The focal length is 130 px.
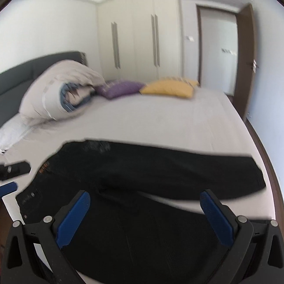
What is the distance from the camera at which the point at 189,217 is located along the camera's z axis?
0.795 ft

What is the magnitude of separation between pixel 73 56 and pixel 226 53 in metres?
3.352

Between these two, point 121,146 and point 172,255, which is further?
point 121,146

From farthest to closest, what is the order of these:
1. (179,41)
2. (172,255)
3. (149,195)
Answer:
1. (179,41)
2. (149,195)
3. (172,255)

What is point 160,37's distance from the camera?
5.688 ft

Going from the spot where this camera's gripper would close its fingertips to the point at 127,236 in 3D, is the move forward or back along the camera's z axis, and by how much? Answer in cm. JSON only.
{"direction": "forward", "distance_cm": 10.0}

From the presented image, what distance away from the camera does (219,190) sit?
0.909 feet

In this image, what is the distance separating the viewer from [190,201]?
27.9cm

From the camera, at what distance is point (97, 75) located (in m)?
1.161

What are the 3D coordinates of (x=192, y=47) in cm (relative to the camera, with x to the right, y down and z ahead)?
(95.9, -187.1, 201.7)

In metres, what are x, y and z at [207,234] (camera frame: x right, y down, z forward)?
(0.135, 0.186, 0.202)

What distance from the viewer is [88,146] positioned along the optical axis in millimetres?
513

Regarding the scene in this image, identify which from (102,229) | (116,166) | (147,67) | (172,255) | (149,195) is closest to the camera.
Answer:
(172,255)

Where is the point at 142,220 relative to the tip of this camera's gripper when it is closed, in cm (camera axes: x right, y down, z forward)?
(-0.4, 12.3, 12.7)

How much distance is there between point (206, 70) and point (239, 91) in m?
1.316

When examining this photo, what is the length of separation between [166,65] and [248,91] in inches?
55.35

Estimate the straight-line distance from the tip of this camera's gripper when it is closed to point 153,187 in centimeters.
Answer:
20.0

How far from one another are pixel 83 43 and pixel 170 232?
2.737m

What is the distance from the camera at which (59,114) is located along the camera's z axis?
0.733m

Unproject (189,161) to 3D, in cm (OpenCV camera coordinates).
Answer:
(13.7, 5.6, 37.0)

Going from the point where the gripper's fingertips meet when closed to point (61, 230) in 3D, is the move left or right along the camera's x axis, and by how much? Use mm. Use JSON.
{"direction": "left", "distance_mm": 50}

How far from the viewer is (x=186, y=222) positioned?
234mm

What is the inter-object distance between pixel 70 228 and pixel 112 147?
1.408 feet

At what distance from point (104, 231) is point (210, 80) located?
3.639 meters

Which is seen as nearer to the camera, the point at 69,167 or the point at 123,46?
the point at 69,167

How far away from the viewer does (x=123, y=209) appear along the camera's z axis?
0.279 metres

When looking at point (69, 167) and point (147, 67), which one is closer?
point (69, 167)
